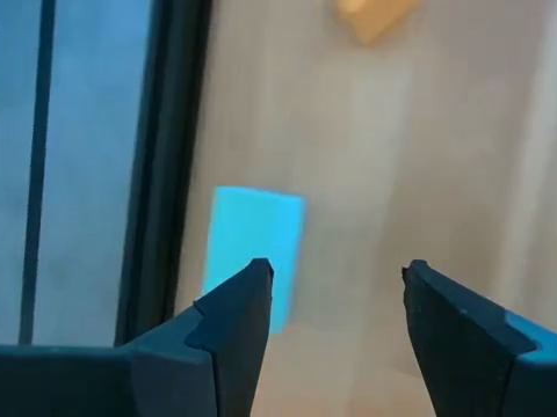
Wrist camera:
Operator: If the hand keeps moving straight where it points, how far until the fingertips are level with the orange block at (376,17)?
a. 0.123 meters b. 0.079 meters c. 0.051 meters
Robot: b.
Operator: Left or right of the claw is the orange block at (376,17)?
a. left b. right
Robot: b.
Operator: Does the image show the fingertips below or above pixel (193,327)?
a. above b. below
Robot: a.
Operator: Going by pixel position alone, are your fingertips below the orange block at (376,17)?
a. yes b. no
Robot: a.
